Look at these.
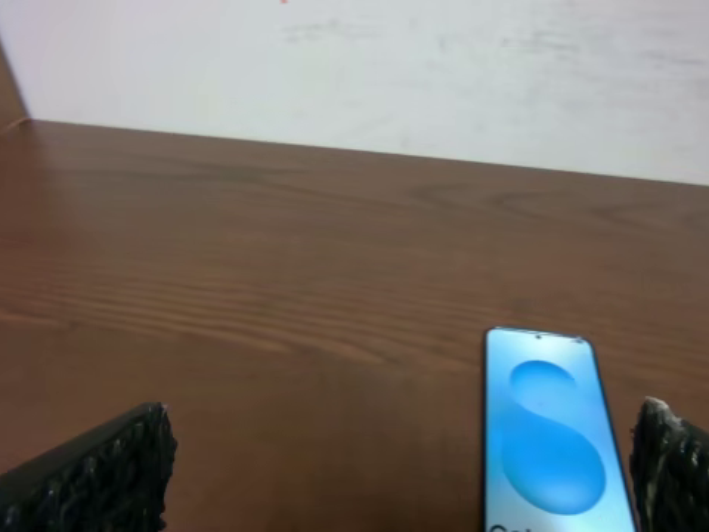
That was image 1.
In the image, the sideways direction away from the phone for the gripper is left.
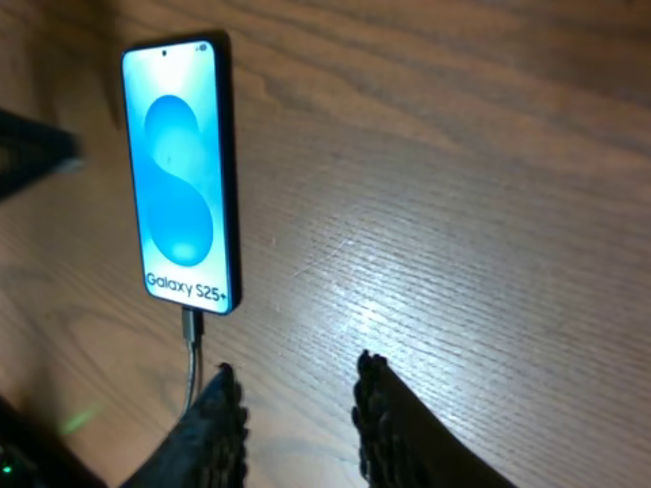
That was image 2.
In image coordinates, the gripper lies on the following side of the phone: right.
